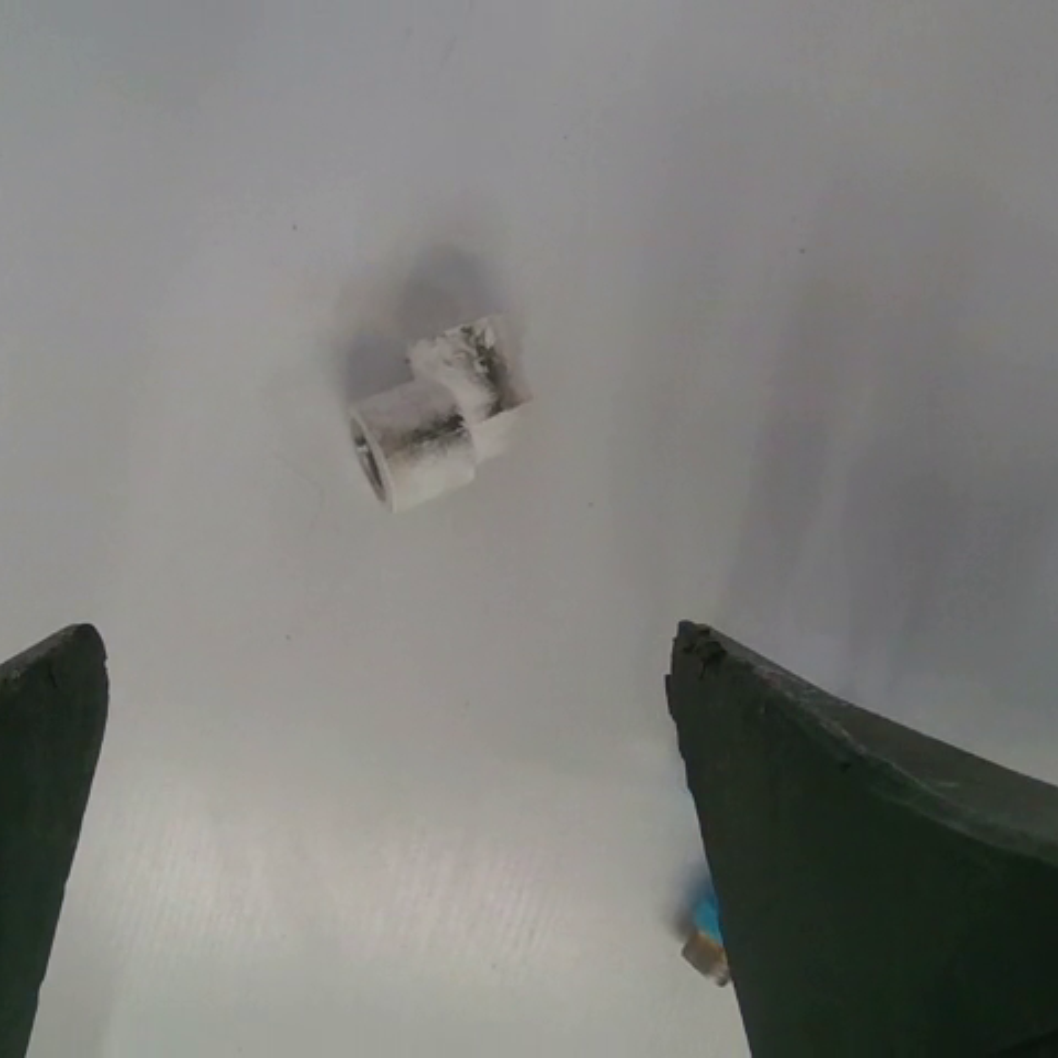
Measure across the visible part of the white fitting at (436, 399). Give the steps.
Real size ≈ 4.5 cm
Edges: (413, 344), (469, 478)
Size in pixels = √((469 − 413)² + (478 − 344)²) = 145 px
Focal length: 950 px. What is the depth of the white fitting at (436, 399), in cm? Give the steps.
Depth = focal length × real size ÷ size in pixels = 950 × 4.5 ÷ 145 = 29.5 cm
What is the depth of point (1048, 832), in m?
0.070
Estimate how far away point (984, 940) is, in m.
0.071
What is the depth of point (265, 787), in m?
0.326
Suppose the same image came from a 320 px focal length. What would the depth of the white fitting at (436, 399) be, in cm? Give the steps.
Depth = focal length × real size ÷ size in pixels = 320 × 4.5 ÷ 145 = 9.9 cm
